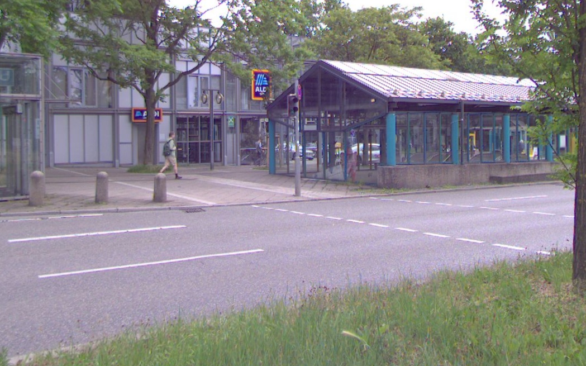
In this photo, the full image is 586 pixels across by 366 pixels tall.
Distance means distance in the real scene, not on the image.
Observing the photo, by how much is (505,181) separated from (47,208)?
1609cm

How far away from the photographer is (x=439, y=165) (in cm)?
2021

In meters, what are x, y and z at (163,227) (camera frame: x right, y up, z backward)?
(-2.26, -0.74, -9.62)

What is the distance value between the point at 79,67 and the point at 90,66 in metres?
0.57

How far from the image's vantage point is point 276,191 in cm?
1646

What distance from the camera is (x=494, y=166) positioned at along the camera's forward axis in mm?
22352

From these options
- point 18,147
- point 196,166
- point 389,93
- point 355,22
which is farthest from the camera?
point 355,22

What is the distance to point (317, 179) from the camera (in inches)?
810

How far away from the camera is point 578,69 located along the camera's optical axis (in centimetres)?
426

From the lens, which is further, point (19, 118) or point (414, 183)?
point (414, 183)

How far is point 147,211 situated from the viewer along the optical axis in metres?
12.4

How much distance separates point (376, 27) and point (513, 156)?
10.6 m

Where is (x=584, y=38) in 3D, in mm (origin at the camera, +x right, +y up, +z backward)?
(2248, 1072, -4207)

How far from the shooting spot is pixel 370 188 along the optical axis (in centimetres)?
1742

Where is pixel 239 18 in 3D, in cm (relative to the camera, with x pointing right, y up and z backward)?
(-232, 688, -2337)

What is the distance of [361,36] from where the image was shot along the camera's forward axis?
35.0m

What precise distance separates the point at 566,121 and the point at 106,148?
2747 cm

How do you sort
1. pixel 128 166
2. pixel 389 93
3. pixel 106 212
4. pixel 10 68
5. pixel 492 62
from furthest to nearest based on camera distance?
pixel 128 166, pixel 389 93, pixel 10 68, pixel 106 212, pixel 492 62

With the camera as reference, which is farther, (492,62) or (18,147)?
(18,147)

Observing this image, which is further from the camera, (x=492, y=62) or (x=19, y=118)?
(x=19, y=118)

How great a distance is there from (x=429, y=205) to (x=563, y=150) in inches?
331

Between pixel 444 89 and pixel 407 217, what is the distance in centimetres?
1192

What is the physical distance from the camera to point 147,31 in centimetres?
2509
